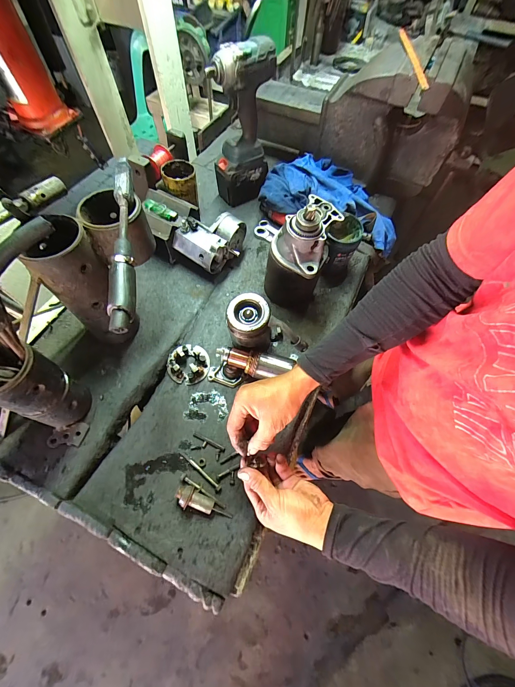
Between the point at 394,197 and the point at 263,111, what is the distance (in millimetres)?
420

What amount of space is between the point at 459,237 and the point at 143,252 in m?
0.42

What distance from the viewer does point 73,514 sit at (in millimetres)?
418

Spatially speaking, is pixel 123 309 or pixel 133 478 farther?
pixel 133 478

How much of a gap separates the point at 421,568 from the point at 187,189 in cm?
76.8

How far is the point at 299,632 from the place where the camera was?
3.327ft

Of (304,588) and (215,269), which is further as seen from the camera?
(304,588)

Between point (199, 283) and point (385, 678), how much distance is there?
142.0cm

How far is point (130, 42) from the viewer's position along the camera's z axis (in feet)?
5.60

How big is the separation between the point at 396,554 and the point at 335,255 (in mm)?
514

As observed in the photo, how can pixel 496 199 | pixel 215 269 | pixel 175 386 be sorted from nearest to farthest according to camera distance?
pixel 496 199 < pixel 175 386 < pixel 215 269

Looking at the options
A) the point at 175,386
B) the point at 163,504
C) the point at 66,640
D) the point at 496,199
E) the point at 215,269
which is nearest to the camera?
the point at 496,199

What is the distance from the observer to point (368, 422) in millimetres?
552

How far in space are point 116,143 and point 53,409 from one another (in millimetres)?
1122

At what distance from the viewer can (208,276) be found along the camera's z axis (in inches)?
25.44

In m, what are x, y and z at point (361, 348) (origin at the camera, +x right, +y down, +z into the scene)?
(0.138, 0.007, 0.370)

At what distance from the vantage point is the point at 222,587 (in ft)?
1.30

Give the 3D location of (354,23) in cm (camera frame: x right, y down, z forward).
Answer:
(38.4, -126.3, 110.2)

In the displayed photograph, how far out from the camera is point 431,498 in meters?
0.43

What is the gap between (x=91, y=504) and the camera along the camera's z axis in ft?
1.42

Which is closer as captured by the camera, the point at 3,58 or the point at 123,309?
the point at 123,309

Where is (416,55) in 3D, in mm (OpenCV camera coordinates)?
(320, -581, 564)

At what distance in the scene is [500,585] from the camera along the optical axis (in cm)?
26.6
